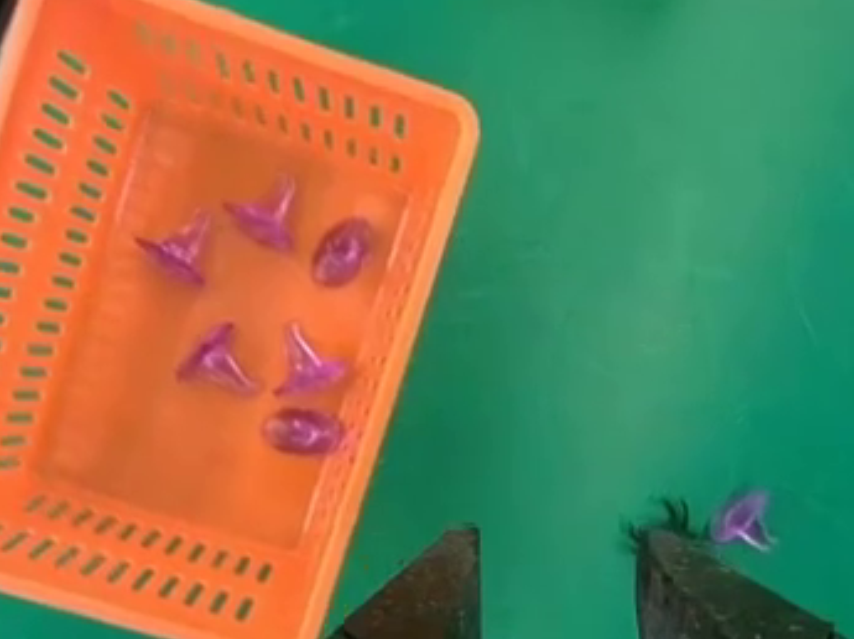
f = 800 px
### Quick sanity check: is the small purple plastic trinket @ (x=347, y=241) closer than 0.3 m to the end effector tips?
yep

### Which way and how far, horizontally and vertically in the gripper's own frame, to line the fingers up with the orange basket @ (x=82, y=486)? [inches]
left 5.4 in / down 1.9 in

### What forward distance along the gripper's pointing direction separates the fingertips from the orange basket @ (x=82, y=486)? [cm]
12.8 cm

